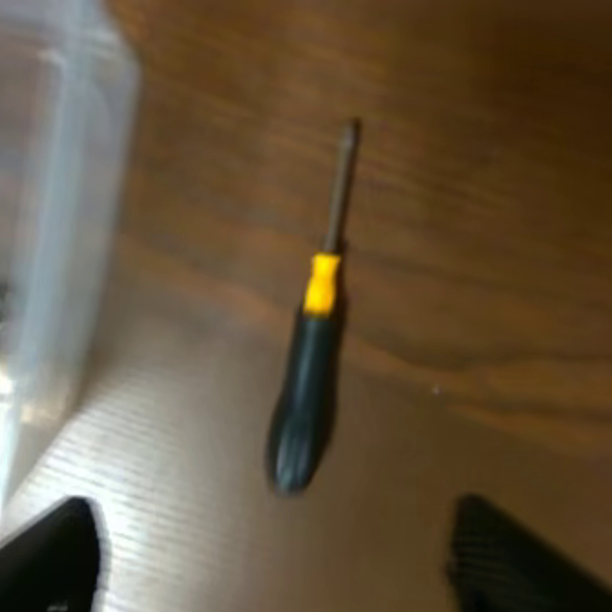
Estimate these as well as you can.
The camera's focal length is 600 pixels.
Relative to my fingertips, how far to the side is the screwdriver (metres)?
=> 0.015 to the right
